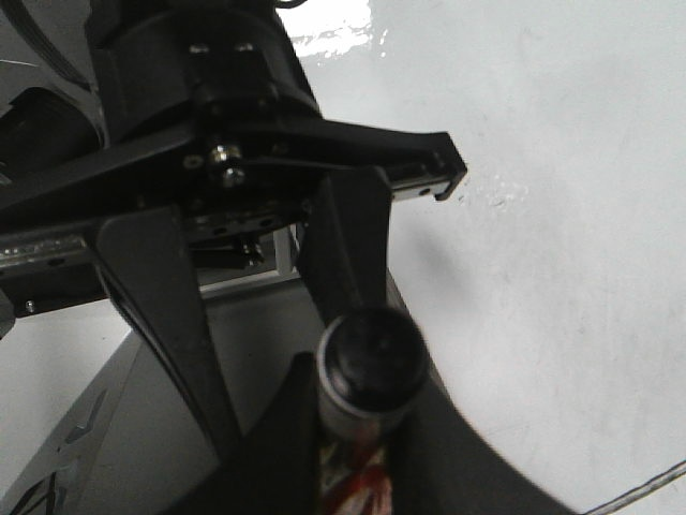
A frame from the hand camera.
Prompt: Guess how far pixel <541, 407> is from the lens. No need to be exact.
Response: 250mm

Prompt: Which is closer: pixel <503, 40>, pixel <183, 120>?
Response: pixel <183, 120>

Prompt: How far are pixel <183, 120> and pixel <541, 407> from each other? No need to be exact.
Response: 206mm

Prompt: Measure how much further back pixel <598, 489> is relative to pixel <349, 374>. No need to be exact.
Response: 152mm

